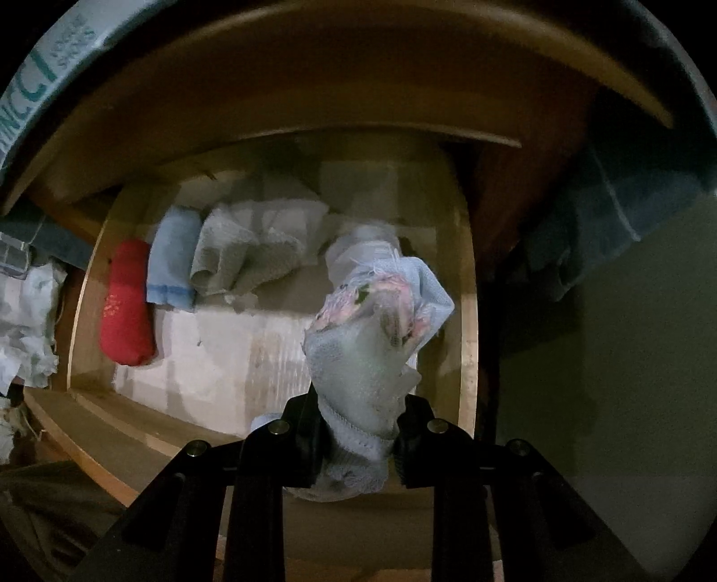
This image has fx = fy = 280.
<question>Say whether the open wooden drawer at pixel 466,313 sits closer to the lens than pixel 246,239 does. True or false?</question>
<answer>true</answer>
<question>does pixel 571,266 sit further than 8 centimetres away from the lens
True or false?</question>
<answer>true</answer>
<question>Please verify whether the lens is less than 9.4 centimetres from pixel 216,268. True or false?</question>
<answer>false</answer>
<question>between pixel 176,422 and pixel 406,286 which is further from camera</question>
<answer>pixel 176,422</answer>
